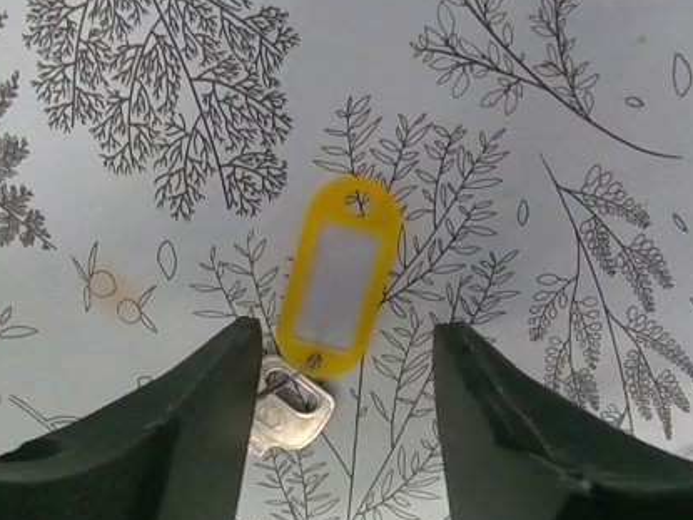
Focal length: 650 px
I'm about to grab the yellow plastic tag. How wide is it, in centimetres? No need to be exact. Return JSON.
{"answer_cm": 2}

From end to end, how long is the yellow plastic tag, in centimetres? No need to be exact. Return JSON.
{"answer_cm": 5}

